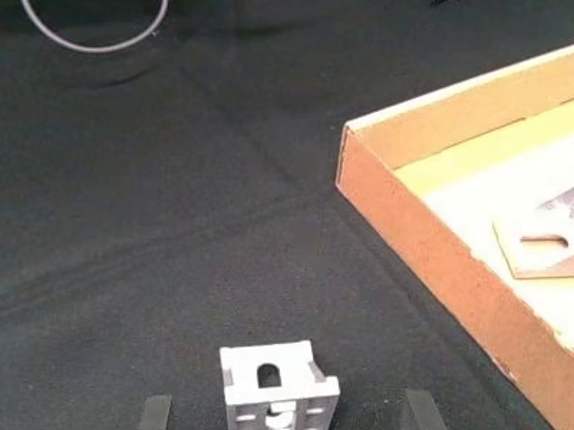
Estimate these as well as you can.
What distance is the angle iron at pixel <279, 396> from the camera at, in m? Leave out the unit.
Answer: 0.170
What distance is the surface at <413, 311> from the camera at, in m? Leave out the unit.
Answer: 0.245
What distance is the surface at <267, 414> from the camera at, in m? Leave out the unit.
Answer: 0.175
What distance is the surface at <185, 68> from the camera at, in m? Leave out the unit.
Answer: 0.358
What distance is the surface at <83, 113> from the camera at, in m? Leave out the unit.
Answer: 0.322
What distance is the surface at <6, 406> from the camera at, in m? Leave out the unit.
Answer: 0.203
